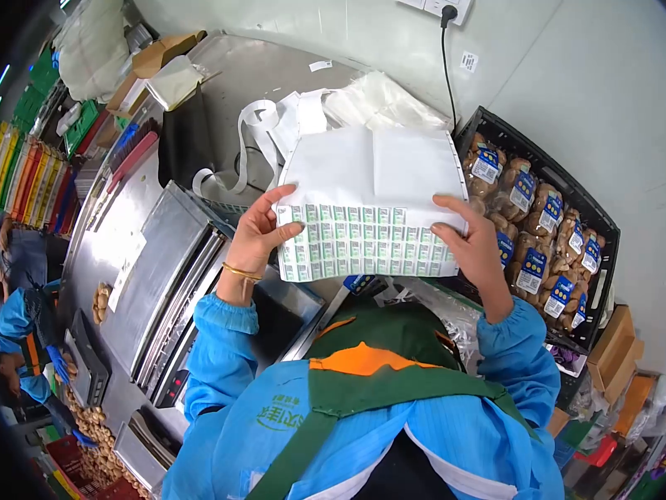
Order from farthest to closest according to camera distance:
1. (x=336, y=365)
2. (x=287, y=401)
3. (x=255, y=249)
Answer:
(x=255, y=249)
(x=336, y=365)
(x=287, y=401)

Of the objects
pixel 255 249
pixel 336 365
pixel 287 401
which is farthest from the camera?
pixel 255 249

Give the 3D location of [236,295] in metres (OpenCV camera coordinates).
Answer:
(-0.138, 0.065, 0.342)

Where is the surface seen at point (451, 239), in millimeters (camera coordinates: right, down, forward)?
(152, -13, 303)

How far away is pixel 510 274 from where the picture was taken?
0.498 meters

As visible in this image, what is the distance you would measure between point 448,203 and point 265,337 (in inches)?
16.79

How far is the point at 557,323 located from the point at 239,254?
0.721 m

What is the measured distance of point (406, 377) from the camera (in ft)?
0.714

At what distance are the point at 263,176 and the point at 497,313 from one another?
1.997ft

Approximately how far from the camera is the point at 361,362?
0.794ft

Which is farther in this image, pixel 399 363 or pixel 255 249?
pixel 255 249

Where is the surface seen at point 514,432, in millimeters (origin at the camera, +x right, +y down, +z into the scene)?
(150, 159, 133)

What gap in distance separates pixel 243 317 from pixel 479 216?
1.144ft

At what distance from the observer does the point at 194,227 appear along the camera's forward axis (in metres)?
0.465

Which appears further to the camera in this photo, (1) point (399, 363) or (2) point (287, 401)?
(1) point (399, 363)

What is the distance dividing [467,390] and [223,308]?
317 mm

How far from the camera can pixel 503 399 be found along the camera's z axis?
188 mm

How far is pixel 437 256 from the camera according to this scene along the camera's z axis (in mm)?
347

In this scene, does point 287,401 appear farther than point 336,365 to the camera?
No

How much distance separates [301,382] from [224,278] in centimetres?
18.1

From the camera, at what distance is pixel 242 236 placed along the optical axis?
1.078 feet

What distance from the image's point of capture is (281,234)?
1.111 ft

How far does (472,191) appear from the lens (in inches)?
19.52
